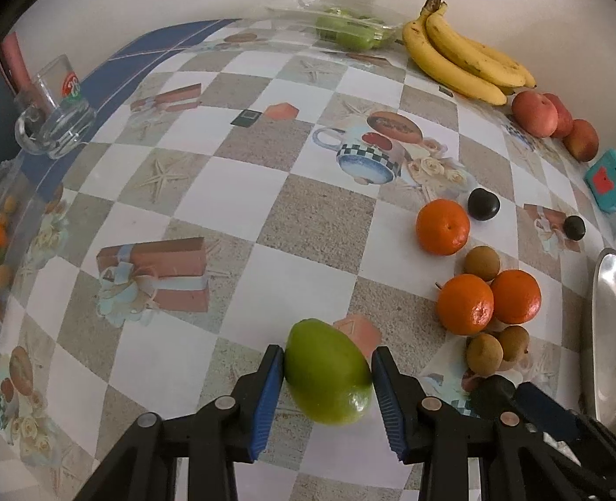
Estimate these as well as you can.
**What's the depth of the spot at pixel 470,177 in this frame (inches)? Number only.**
8.1

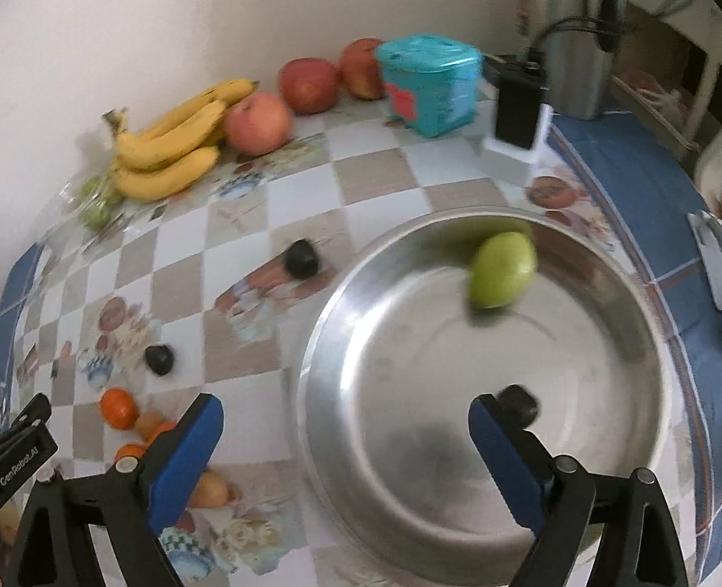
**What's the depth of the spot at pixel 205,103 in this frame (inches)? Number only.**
11.9

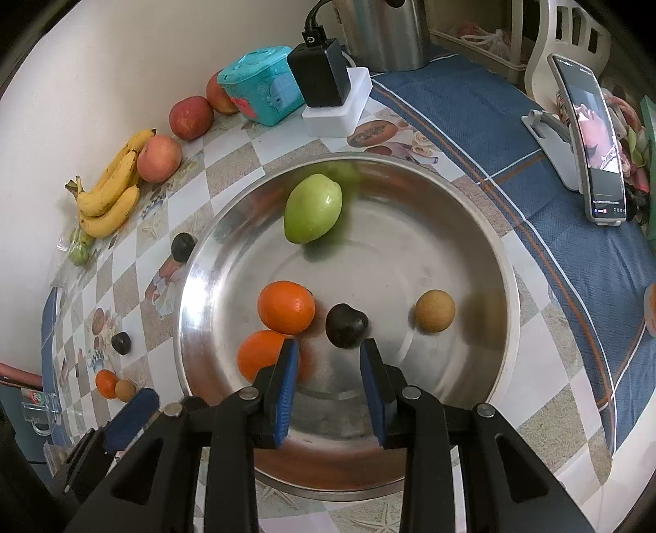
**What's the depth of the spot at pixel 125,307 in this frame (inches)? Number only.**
9.5

